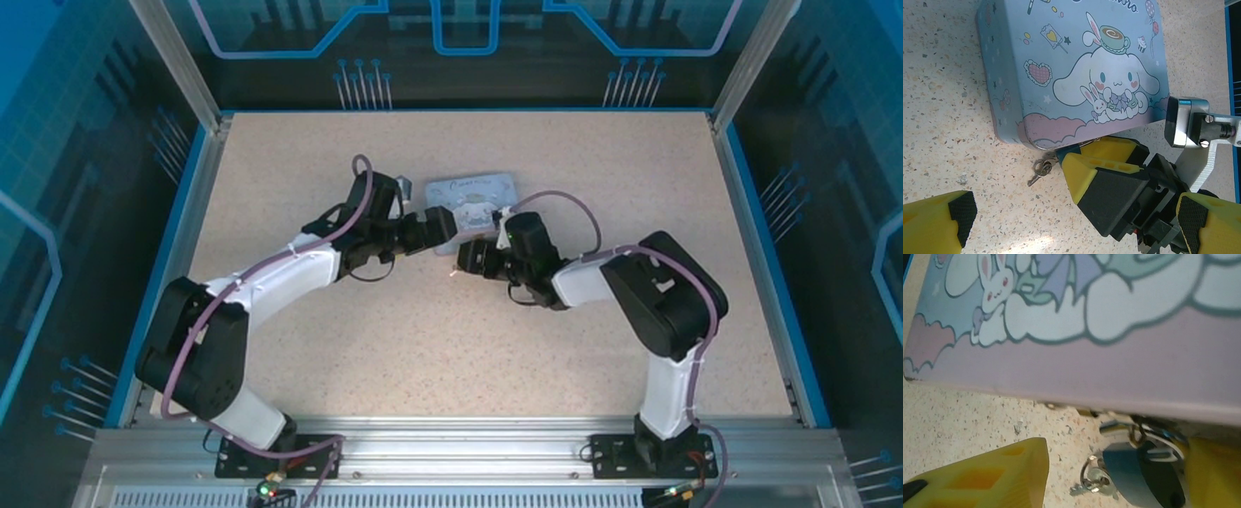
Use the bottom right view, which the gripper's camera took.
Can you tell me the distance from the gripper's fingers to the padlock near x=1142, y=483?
0.013 m
